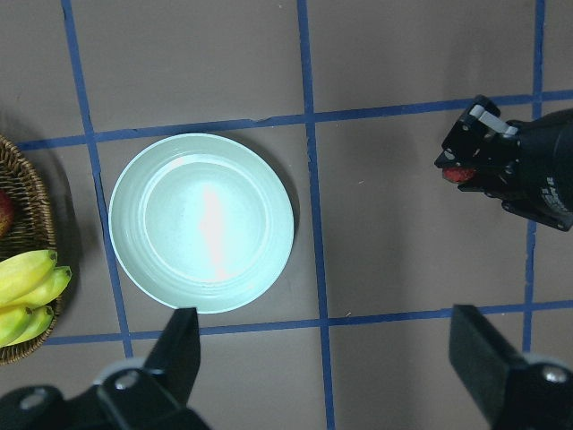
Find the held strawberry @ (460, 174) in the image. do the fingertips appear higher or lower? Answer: lower
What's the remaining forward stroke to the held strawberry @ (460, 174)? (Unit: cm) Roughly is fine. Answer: 22 cm
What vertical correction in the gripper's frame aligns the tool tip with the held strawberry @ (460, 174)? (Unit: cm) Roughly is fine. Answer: up: 3 cm
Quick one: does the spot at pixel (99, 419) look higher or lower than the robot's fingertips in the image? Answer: lower
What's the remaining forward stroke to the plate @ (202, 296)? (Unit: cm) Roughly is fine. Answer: 30 cm
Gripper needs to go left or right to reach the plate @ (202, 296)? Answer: left
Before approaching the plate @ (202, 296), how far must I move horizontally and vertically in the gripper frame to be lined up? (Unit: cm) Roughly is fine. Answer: left: 12 cm, then down: 12 cm
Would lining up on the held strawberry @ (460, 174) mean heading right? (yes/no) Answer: yes
